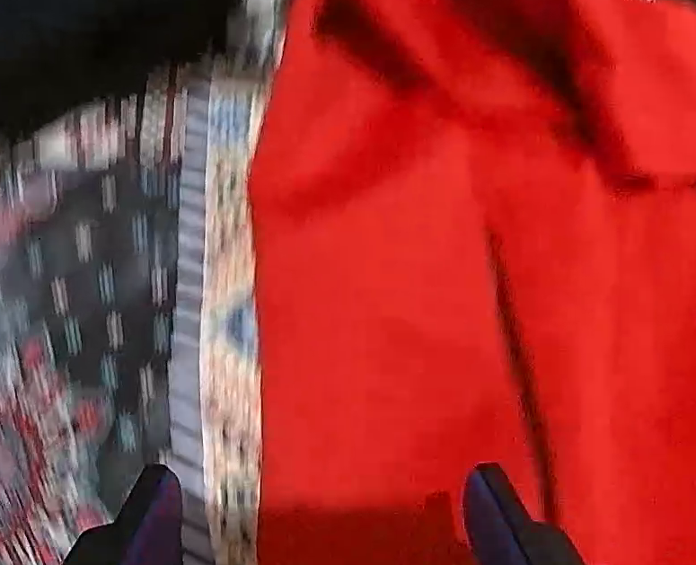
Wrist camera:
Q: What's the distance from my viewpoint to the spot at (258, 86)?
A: 9.0 in
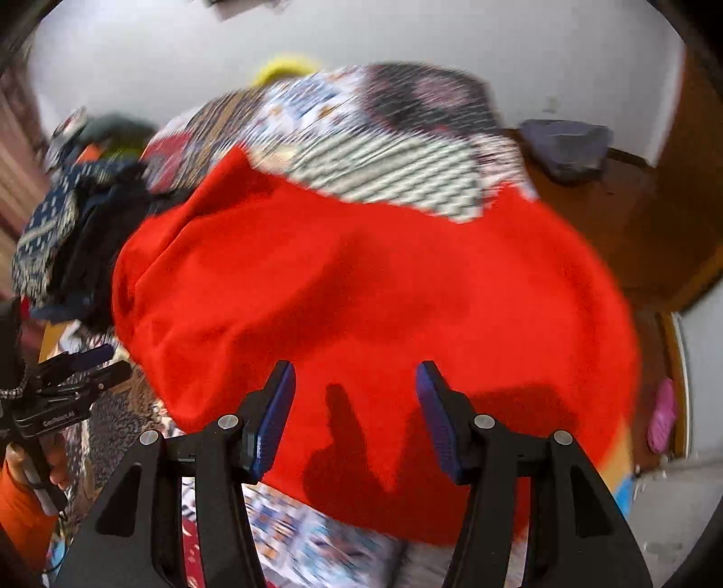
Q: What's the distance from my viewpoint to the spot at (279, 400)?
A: 3.5 in
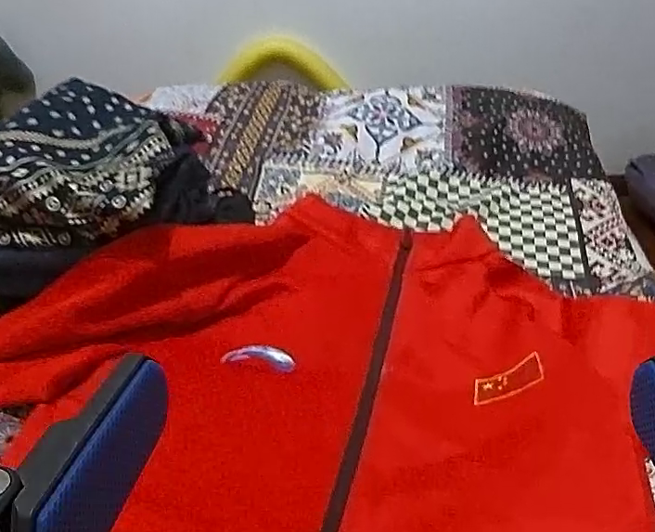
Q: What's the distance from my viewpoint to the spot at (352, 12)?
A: 55.8 in
